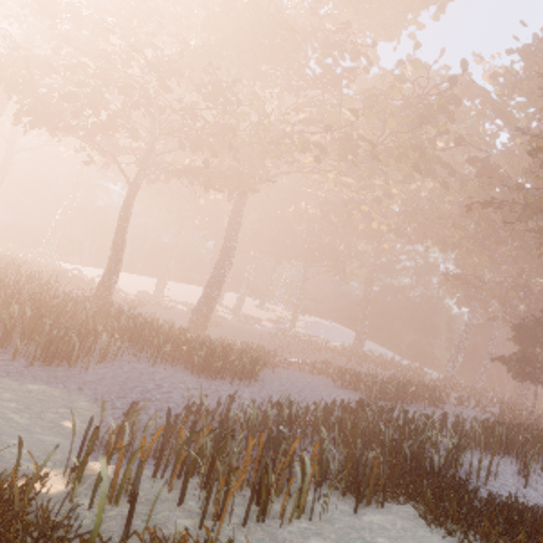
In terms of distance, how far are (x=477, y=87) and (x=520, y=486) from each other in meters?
41.8

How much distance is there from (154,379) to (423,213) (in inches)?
1364

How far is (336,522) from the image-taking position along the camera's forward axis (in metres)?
10.2

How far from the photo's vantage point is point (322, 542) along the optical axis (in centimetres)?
898

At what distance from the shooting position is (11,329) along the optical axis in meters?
22.2

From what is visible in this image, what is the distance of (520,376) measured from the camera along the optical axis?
36.2m

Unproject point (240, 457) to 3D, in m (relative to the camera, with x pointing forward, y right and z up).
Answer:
(16.31, -0.62, -4.84)

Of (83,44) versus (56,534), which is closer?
(56,534)

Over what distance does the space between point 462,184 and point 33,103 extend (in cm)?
3206

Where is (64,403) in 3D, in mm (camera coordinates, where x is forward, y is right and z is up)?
(17641, -5374, -3463)

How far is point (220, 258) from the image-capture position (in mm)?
43953

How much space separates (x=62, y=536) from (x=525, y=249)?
4708 cm

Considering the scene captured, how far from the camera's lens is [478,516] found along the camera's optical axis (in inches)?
469

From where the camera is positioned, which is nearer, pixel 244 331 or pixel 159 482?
pixel 159 482

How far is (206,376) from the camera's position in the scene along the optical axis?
85.8ft

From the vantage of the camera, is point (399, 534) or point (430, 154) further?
point (430, 154)

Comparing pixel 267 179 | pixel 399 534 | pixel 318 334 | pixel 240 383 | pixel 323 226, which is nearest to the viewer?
pixel 399 534

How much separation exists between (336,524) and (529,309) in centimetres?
4406

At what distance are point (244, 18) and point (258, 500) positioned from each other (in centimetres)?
3151

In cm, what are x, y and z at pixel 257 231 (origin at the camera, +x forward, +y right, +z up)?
(6547, -108, 462)

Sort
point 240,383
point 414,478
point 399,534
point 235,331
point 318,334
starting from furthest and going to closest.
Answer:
point 318,334 → point 235,331 → point 240,383 → point 414,478 → point 399,534

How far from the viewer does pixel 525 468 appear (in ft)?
56.3

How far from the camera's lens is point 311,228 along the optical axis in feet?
226
